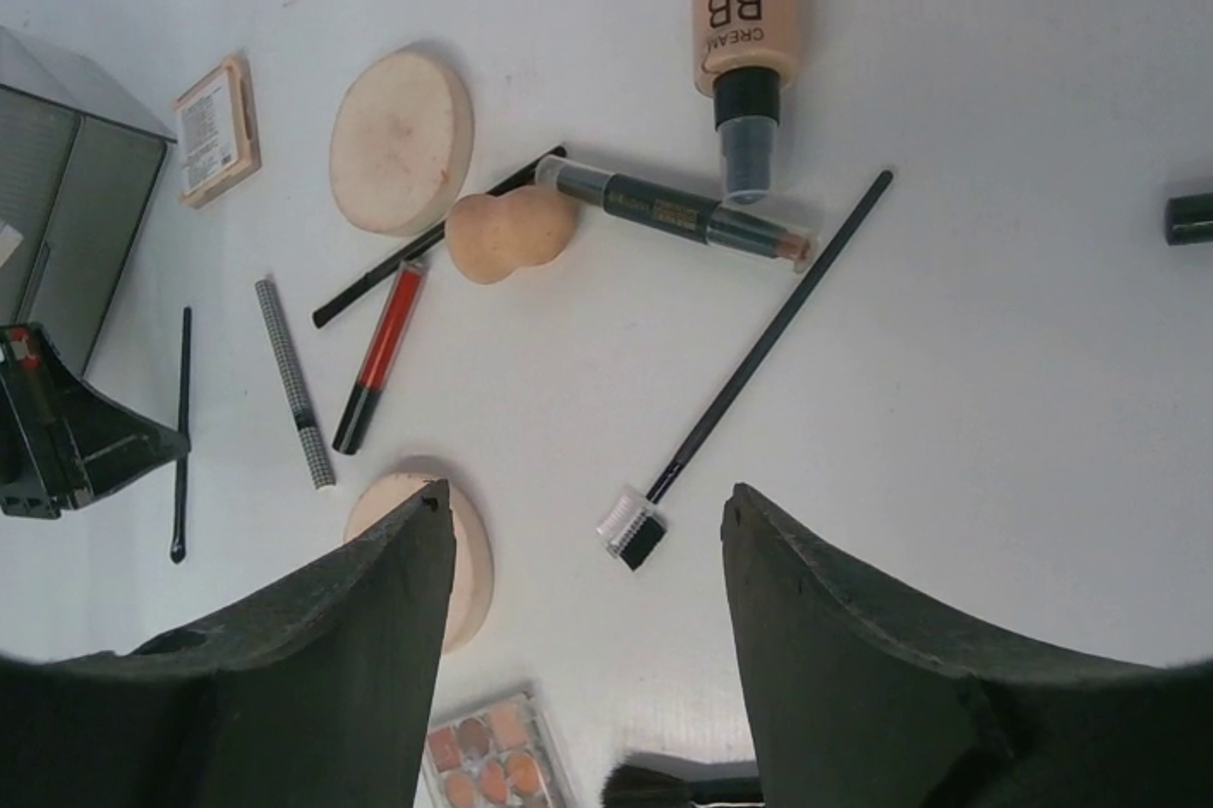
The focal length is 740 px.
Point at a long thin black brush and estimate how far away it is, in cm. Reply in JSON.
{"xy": [633, 527], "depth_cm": 29.9}
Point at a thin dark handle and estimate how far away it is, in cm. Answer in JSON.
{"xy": [784, 318], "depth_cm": 26.8}
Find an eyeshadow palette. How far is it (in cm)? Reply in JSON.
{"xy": [491, 771], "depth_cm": 33.3}
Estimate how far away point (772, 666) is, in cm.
11.0
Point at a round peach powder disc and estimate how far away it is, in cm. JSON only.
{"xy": [470, 596], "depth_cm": 33.2}
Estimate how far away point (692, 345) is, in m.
0.289
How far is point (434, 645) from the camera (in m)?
0.128
